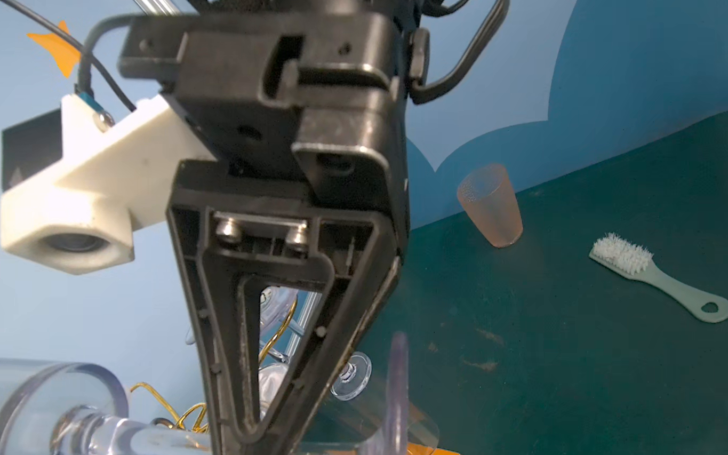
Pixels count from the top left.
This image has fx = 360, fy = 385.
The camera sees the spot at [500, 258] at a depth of 58.7 cm.
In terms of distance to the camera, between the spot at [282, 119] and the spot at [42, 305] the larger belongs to the spot at [42, 305].
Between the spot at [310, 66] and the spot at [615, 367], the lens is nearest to the spot at [310, 66].
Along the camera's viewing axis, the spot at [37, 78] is 48.9 cm out.
